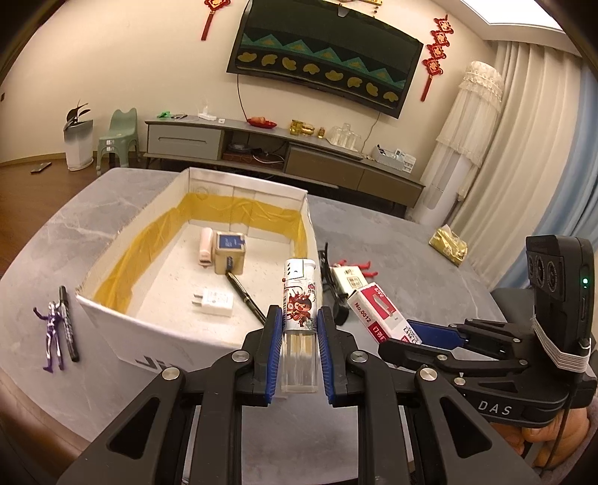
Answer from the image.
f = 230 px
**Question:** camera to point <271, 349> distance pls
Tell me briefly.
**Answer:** Depth: 8.5 cm.

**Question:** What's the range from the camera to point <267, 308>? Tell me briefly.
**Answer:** Approximately 33.2 cm.

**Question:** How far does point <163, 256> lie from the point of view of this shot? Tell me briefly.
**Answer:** That's 33.4 cm.

